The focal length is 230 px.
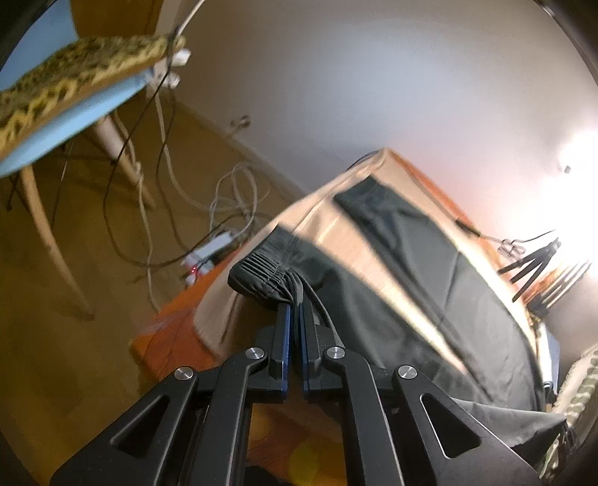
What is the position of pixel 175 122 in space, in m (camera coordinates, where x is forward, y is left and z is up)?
(0.760, 0.502, 0.527)

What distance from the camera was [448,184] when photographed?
0.454 m

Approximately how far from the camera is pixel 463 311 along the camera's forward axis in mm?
235

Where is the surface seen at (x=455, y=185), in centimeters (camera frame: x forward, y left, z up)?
(44.4, -38.7, 15.5)

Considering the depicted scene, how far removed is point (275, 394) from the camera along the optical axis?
0.064 meters

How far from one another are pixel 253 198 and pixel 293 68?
414mm

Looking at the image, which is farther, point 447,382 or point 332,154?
point 332,154

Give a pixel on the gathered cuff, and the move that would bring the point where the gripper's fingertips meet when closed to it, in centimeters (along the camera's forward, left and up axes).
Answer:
(262,279), offset (0.2, 1.9, 1.7)

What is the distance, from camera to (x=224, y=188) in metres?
0.657

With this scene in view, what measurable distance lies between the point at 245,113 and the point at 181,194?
36.0 cm

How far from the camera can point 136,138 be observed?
2.105 ft

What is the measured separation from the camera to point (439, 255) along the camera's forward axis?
27.8 cm

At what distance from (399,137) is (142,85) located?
540mm

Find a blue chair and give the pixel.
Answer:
[74, 112]

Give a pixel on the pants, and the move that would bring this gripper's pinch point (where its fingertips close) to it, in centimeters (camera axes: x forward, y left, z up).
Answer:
[404,269], offset (10.1, -12.0, 1.2)

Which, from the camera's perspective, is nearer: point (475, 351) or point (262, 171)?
point (475, 351)

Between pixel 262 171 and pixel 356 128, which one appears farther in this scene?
pixel 262 171

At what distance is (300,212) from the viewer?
23.5 cm

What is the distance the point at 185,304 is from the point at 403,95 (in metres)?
0.571

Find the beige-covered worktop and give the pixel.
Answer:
(336, 220)

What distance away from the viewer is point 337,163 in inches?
24.02
